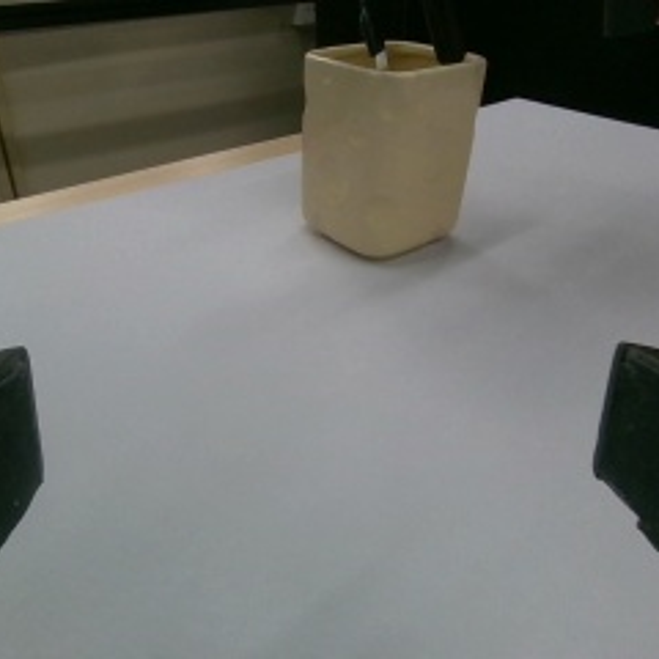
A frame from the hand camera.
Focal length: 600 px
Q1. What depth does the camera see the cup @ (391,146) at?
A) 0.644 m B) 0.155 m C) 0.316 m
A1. C

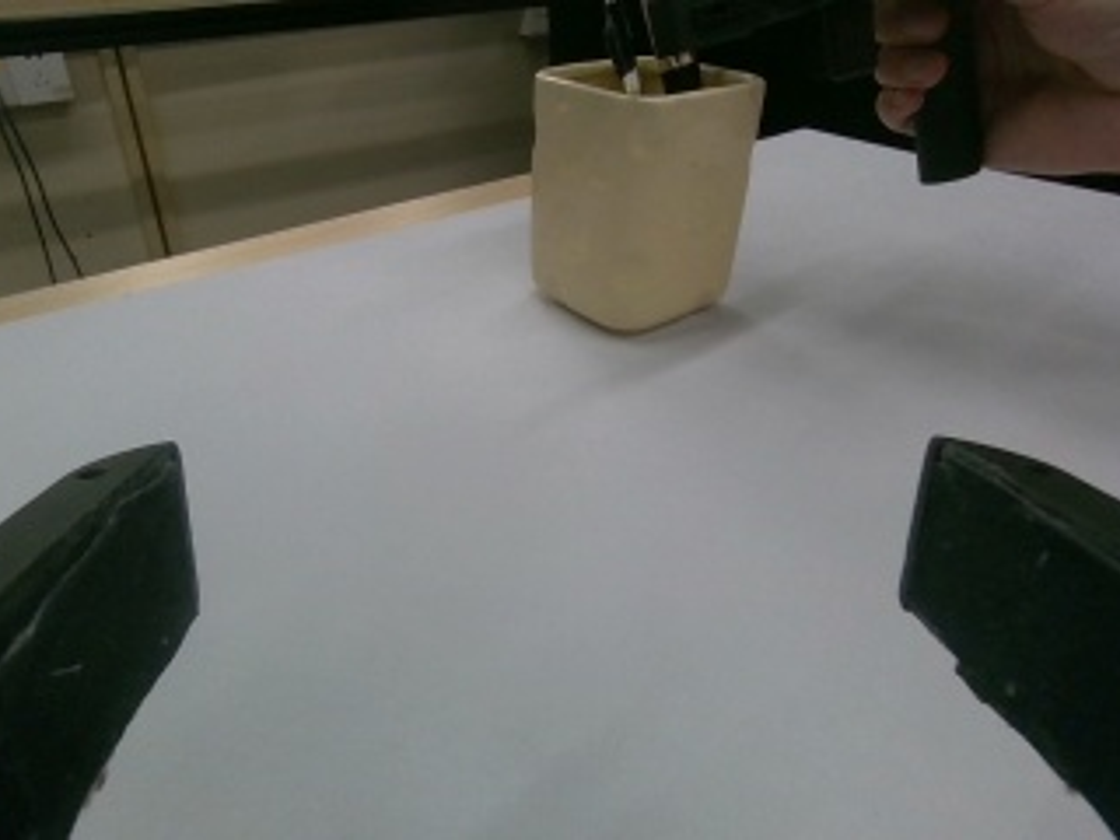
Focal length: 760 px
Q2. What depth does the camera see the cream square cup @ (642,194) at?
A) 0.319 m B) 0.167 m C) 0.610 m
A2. A

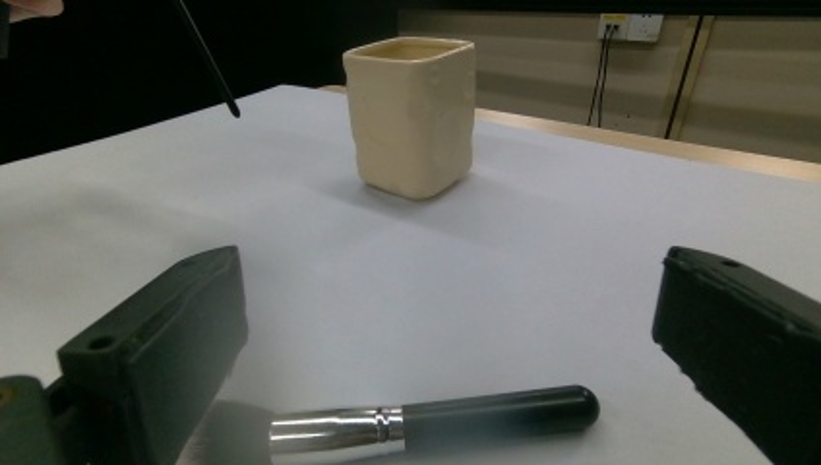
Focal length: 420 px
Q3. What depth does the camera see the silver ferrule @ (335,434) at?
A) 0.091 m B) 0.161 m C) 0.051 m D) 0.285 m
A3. B

